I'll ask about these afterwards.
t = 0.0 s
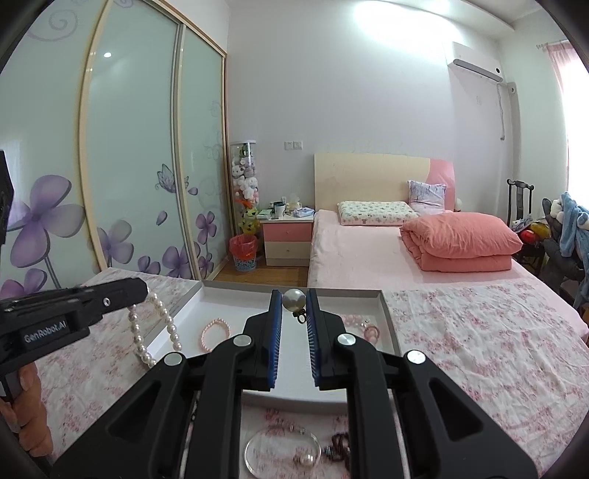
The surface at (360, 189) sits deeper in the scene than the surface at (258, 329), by one hundred ninety-eight centimetres.
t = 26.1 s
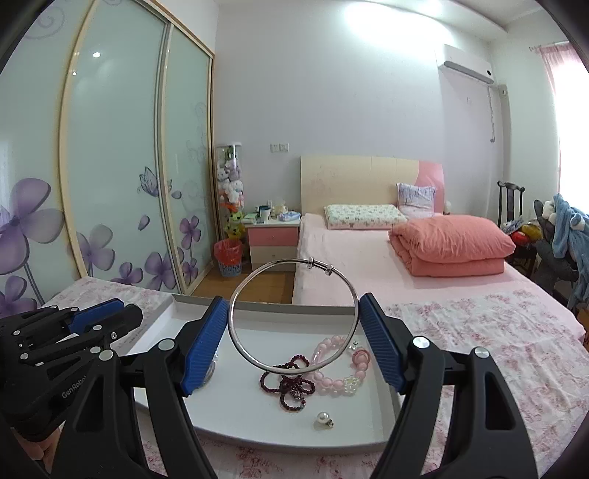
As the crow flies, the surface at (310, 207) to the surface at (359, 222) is fifty-seven centimetres.
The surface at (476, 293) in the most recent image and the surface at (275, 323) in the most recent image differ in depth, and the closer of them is the surface at (275, 323) in the most recent image.
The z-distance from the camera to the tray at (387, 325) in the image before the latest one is twenty-nine centimetres.
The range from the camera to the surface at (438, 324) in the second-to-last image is twenty-nine centimetres.
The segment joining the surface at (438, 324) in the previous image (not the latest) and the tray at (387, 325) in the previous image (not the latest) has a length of ten centimetres.
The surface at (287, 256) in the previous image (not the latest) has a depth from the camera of two hundred seven centimetres.
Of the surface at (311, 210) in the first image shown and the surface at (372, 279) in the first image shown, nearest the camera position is the surface at (372, 279) in the first image shown.
